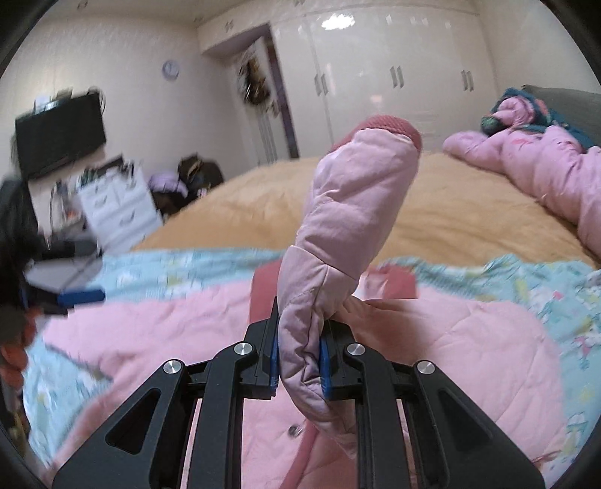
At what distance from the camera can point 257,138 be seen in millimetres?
2965

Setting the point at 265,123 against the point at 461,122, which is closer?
the point at 461,122

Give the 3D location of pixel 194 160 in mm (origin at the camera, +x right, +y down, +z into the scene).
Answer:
(-1044, -862, 2018)

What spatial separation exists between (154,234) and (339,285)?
92.4 cm

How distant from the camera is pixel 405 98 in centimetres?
177.1

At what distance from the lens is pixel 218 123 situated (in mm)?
2543

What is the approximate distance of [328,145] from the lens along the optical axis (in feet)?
7.563

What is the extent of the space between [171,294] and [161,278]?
0.260 ft

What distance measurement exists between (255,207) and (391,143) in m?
0.743

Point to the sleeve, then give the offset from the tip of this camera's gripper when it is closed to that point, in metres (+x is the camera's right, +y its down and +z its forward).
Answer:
(356, 211), offset (0.020, -0.050, -0.046)

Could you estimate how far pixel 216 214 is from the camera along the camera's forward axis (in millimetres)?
806

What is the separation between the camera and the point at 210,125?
7.921 ft

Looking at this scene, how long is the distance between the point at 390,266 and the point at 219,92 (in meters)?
3.259

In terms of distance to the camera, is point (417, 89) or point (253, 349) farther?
point (417, 89)

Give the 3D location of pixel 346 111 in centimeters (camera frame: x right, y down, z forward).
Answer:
(48.6, -139.9, 204.4)

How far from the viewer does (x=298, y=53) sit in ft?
5.896

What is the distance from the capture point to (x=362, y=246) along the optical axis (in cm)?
8.5
